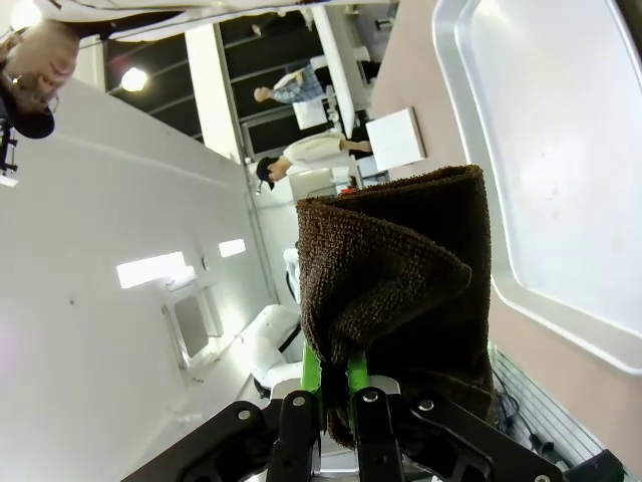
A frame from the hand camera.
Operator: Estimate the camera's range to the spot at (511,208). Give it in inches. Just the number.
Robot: 15.0
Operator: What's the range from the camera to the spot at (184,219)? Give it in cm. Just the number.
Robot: 342.5
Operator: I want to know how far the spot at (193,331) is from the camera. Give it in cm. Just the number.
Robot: 302.6
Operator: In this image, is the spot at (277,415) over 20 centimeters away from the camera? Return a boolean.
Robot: False
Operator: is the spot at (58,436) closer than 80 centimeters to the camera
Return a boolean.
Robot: False
